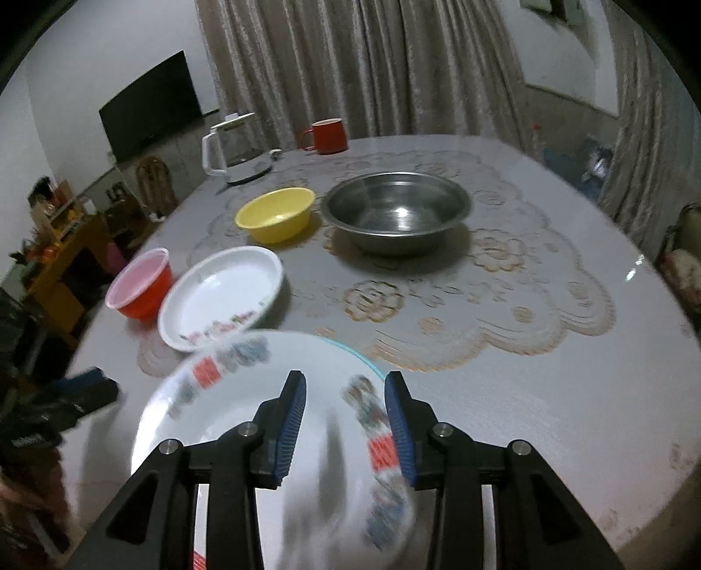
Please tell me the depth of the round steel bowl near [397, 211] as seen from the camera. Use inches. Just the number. 14
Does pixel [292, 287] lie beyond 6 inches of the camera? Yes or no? yes
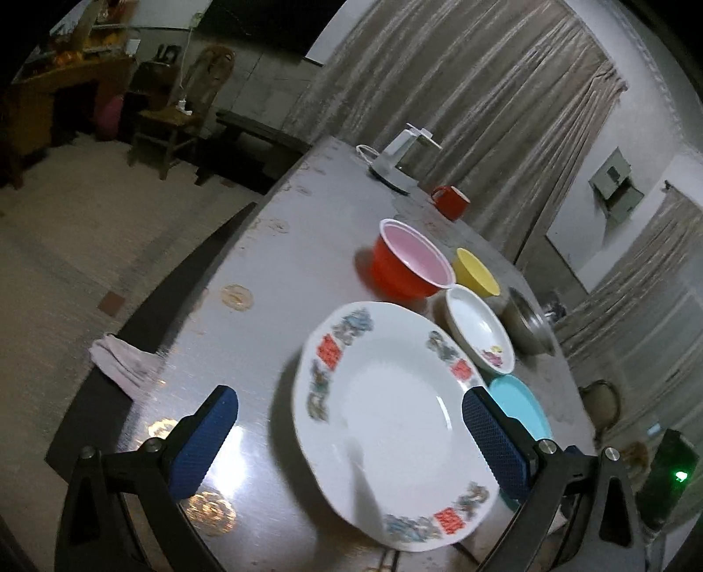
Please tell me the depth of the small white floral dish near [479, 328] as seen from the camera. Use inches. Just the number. 15
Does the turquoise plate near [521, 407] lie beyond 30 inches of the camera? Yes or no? no
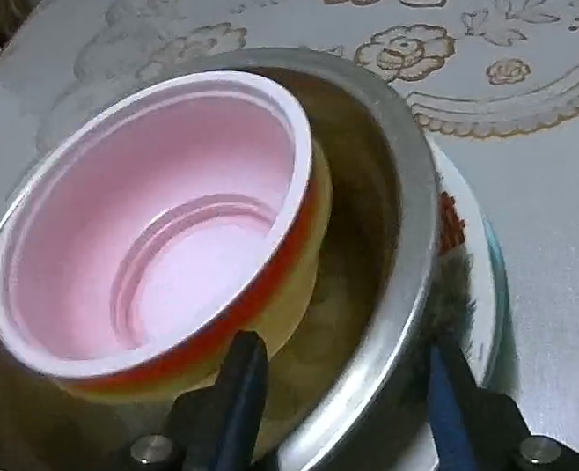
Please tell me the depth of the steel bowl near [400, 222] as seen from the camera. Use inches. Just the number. 5
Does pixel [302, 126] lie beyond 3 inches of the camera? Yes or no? yes
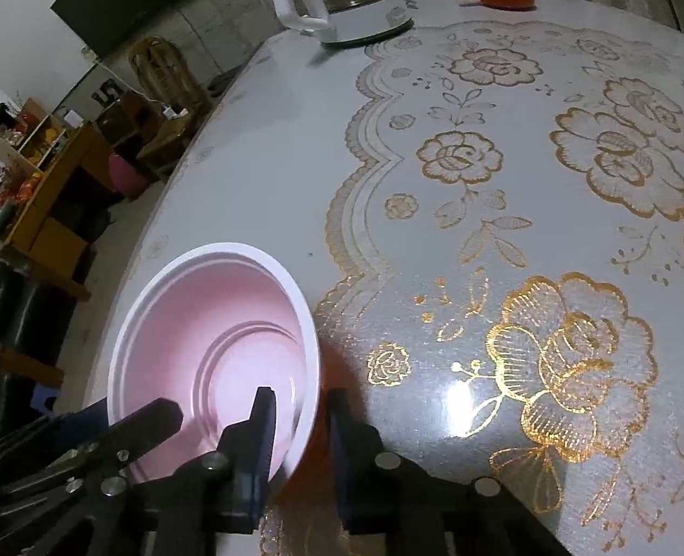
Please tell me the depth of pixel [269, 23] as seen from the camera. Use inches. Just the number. 53
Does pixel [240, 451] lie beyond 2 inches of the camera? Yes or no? yes
